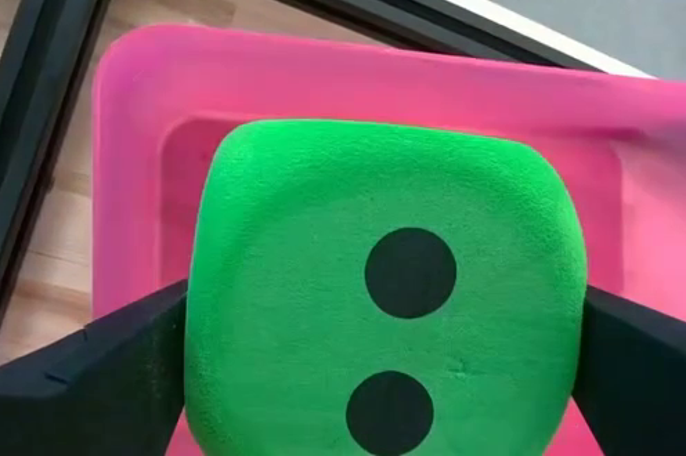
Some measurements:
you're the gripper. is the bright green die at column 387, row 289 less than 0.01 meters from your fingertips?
nope
